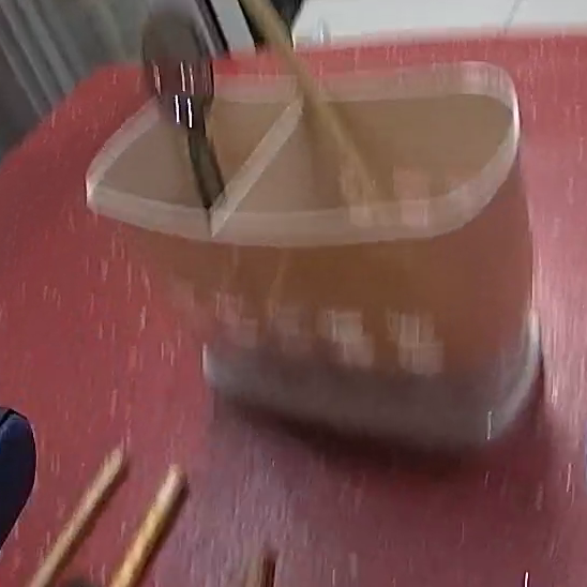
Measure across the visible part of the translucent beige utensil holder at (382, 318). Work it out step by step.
Physical span ≈ 13.6 cm
Opposite edges: (302, 103), (323, 427)
Span in pixels = sqrt((323 - 302)^2 + (427 - 103)^2) = 325 px
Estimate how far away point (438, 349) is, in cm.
21.4
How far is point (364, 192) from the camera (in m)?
0.252
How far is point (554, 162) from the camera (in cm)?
38.0
